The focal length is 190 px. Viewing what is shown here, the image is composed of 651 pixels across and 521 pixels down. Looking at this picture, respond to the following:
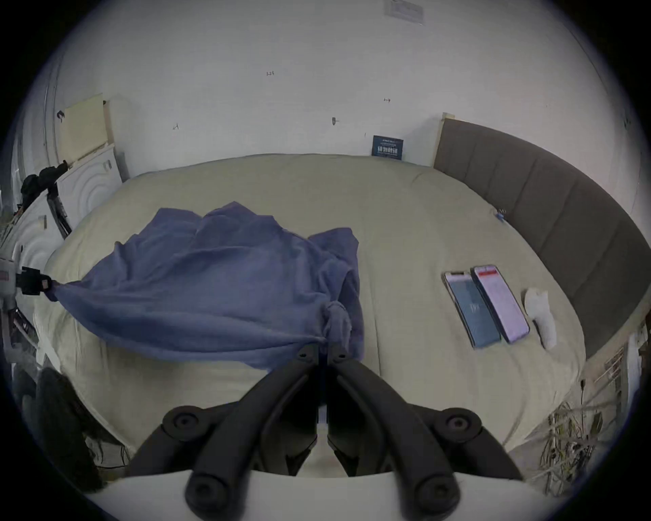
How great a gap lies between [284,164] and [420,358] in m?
0.799

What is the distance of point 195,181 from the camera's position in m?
0.605

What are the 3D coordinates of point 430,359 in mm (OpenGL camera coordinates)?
(129, -121, -196)

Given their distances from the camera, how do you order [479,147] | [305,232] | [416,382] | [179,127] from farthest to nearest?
1. [179,127]
2. [479,147]
3. [305,232]
4. [416,382]

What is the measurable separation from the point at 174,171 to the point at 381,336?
4.172ft

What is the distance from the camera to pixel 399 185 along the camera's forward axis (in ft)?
1.901

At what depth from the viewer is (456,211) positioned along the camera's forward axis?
0.453m

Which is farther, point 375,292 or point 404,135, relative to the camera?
point 404,135

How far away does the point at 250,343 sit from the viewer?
166 mm

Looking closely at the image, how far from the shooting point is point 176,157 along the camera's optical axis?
34.79 inches

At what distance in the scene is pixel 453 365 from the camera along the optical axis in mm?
186

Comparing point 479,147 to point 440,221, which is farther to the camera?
point 479,147

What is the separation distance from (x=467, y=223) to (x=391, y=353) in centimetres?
41.4

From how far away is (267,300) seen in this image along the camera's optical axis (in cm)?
21.4

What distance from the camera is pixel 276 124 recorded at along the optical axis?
2.755ft

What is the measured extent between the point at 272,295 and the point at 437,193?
599 mm

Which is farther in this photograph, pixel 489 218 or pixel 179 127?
pixel 179 127

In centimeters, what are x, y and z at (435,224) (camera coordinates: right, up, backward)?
(25.9, 8.5, -40.2)

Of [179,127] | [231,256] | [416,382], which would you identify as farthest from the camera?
[179,127]

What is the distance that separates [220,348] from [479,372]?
31.7 cm

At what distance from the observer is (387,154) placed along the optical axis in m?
0.952

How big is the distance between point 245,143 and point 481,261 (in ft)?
3.829

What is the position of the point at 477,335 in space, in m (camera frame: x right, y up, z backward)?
(0.222, -0.110, -0.210)
